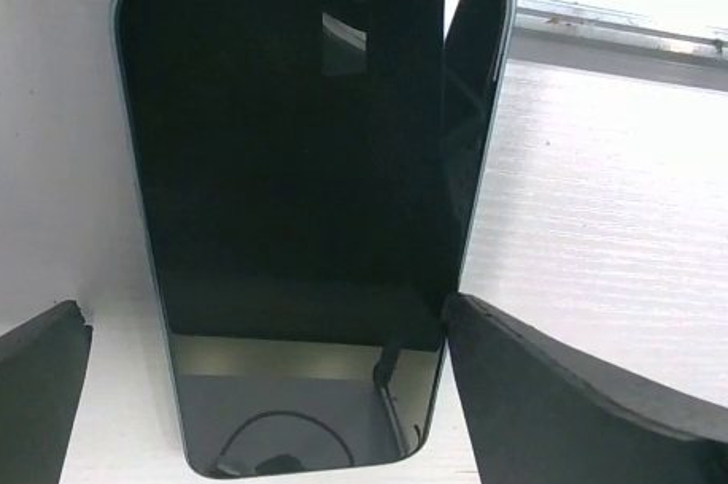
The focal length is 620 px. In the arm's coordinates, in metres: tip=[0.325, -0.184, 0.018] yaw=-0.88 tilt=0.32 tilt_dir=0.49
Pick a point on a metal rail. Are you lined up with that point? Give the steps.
Metal rail: at (557, 7)
Going straight down, the gripper lands at: (266, 310)
Gap right in the image ≈ 0.064 m
Gap up in the image ≈ 0.066 m
Image right, in the arm's axes = (cos(yaw), sin(yaw)) = (cos(-0.88), sin(-0.88)) = (0.637, -0.771)
Image up, in the arm's axes = (-sin(yaw), cos(yaw)) = (0.771, 0.637)
Move = gap right × image right + gap up × image up = 0.064 × (0.637, -0.771) + 0.066 × (0.771, 0.637) = (0.092, -0.007) m
Target = tip + move = (0.325, -0.184) + (0.092, -0.007) = (0.417, -0.191) m
Distance to move = √(0.092² + (-0.007)²) = 0.092 m
Lined up (within 0.02 m)? 0.092 ≥ 0.02, so no
